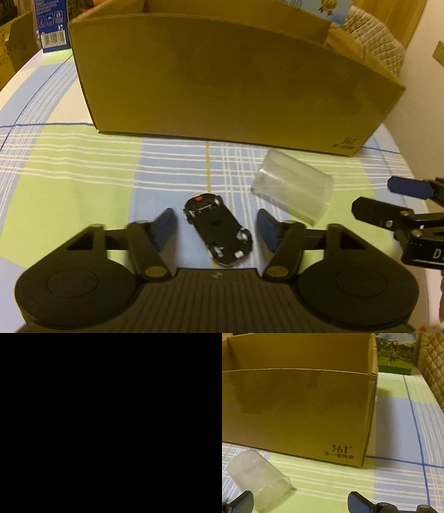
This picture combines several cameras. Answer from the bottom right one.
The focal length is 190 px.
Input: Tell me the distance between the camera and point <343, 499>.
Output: Somewhere near 8.0 inches.
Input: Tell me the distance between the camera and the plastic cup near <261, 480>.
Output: Somewhere near 7.5 inches.
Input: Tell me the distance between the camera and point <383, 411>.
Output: Somewhere near 13.4 inches.
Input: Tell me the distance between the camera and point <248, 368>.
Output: Somewhere near 16.1 inches.
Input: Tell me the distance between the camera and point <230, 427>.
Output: Somewhere near 9.4 inches.
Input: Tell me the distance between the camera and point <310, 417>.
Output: Somewhere near 7.9 inches.
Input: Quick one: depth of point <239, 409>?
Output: It's about 8.4 inches away.
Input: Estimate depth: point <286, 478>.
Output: Approximately 7.9 inches.
